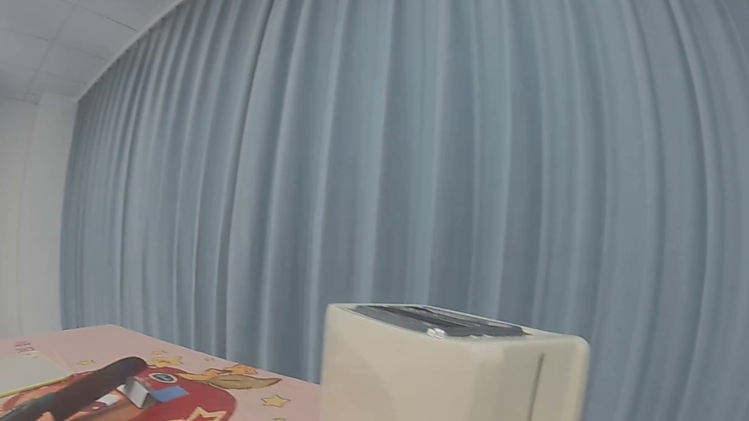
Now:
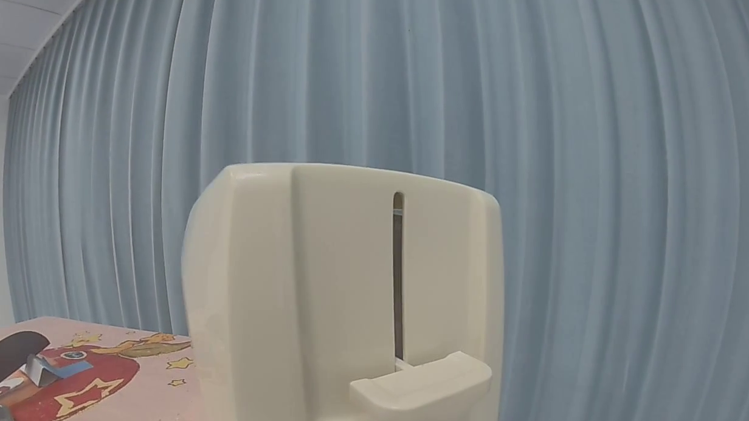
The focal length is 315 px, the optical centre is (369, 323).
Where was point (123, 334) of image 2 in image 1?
[202, 360]
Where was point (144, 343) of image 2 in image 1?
[229, 374]
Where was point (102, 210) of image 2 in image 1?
[166, 226]
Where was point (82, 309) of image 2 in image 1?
[134, 316]
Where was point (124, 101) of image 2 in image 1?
[198, 126]
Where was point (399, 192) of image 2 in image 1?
[543, 352]
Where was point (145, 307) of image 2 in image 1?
[200, 324]
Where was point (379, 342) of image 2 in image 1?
out of view
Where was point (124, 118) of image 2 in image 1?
[197, 143]
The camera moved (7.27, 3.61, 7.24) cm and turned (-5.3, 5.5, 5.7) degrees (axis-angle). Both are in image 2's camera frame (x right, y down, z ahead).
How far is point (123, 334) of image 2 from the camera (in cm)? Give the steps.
Match in image 1: (202, 360)
Lens distortion: too large to triangulate
Depth by eye ≈ 50.8 cm
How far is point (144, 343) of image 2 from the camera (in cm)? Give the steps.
Match in image 1: (229, 374)
Lens distortion: too large to triangulate
Depth by eye ≈ 45.0 cm
